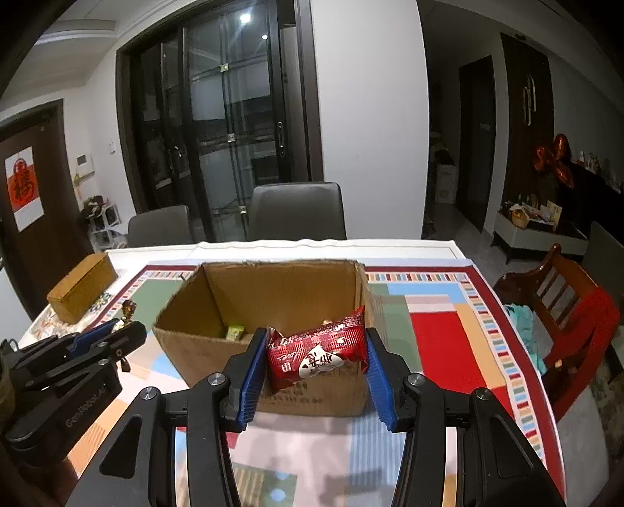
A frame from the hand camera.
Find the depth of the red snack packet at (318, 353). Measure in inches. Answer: The depth is 4.0 inches.
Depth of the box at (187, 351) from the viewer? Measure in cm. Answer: About 21.6 centimeters from the camera.
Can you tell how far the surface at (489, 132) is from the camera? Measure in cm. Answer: I'd estimate 181.0 centimeters.
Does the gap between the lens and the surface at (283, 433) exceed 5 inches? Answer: Yes.
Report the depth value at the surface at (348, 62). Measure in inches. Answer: The depth is 35.9 inches.
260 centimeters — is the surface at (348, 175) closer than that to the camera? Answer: Yes.
